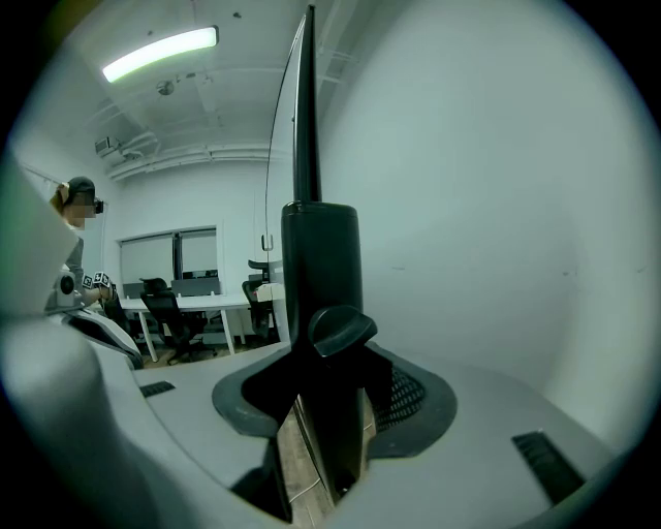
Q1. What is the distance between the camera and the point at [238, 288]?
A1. 203.8 centimeters

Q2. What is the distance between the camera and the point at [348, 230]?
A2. 8.0 centimeters

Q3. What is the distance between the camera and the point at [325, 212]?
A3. 7.8 centimeters

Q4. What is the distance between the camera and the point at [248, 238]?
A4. 209.5 centimeters

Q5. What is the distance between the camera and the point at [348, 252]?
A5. 8.0 centimeters

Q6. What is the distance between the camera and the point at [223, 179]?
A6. 196.0 centimeters

